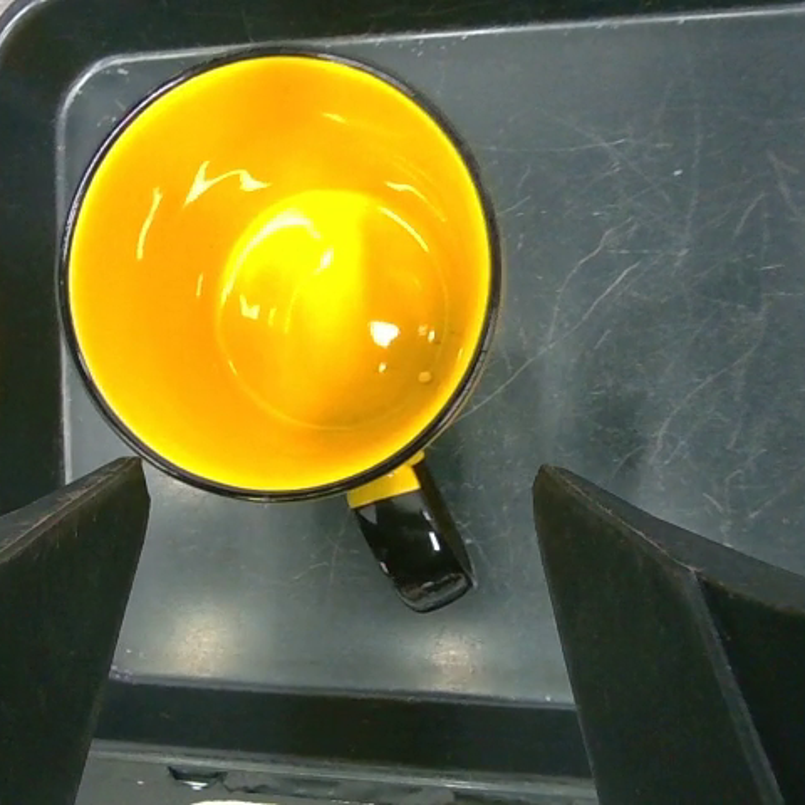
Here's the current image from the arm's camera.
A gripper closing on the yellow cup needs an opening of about 0.083 meters.
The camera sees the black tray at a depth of 0.194 meters.
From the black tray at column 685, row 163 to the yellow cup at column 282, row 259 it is 0.125 meters.
